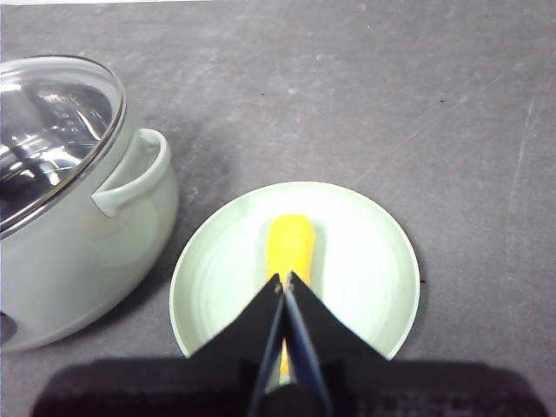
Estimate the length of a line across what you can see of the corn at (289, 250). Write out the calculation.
Physical size: about 3.8 cm
Edges: (266, 248), (312, 253)
Size in the image = sqrt((312 - 266)^2 + (253 - 248)^2) = 46 px
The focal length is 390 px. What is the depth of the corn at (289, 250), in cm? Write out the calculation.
Distance from the camera = focal length * physical size / size in the image = 390 * 3.8 / 46 = 32.2 cm
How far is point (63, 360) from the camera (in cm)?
32.9
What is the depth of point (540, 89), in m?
0.450
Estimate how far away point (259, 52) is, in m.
0.602
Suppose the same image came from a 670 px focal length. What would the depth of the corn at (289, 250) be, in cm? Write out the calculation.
Distance from the camera = focal length * physical size / size in the image = 670 * 3.8 / 46 = 55.3 cm
